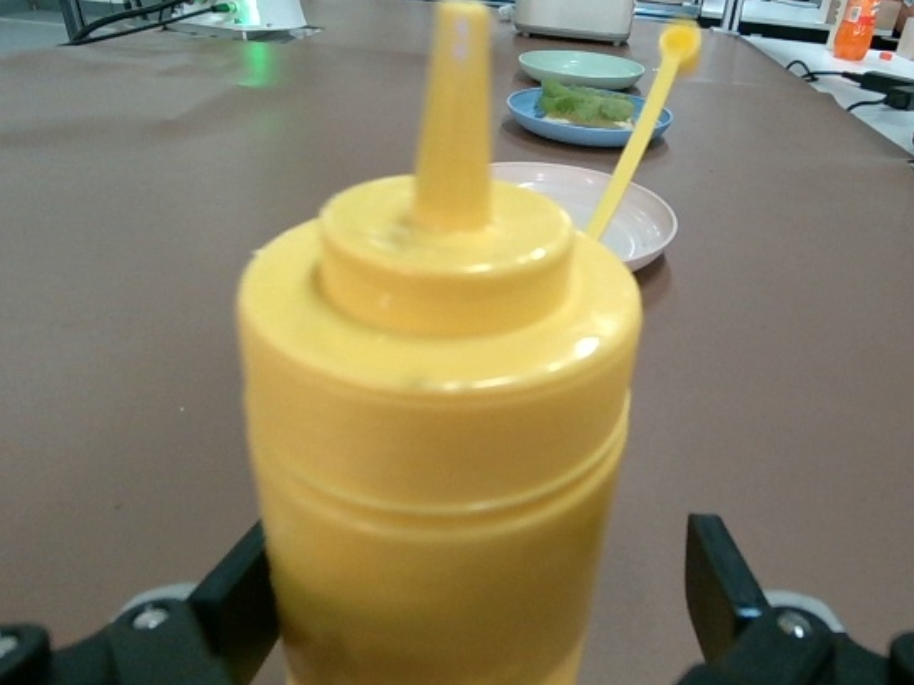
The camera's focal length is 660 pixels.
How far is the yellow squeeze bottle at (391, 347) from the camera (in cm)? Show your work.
Physical span ≈ 5.8 cm
Edges: (241, 347), (634, 347)
Span in the image = 634 − 241 = 393 px
Depth = focal length × physical span ÷ span in the image = 660 × 5.8 ÷ 393 = 9.7 cm
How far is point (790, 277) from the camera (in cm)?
48.1
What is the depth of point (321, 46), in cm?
107.6
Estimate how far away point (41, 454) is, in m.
0.274
